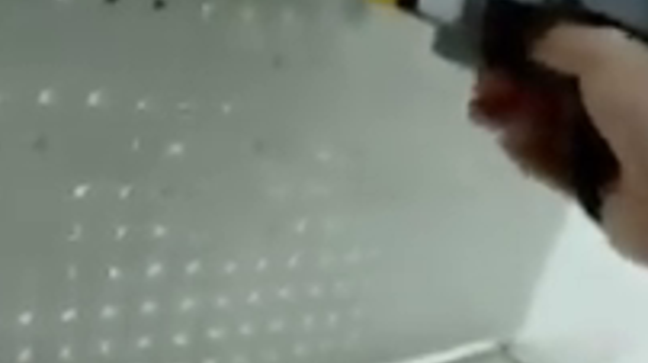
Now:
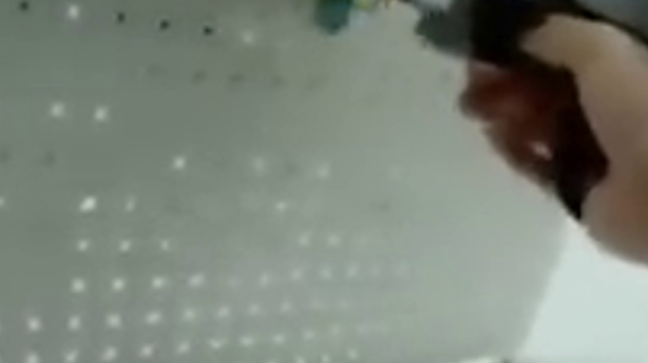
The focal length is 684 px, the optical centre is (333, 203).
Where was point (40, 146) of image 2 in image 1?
[30, 133]
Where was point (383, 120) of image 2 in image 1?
[382, 102]
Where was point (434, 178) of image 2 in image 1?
[434, 160]
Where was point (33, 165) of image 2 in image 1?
[23, 154]
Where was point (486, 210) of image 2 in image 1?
[485, 192]
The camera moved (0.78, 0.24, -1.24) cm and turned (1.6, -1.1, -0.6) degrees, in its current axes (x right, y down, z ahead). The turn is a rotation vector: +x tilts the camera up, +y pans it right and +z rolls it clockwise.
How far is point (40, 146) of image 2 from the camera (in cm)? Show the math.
Same point in image 1: (30, 133)
Lens distortion: too large to triangulate
Estimated depth ≈ 33.0 cm
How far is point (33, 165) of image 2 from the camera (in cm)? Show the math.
Same point in image 1: (23, 154)
Lens distortion: too large to triangulate
Estimated depth ≈ 33.3 cm
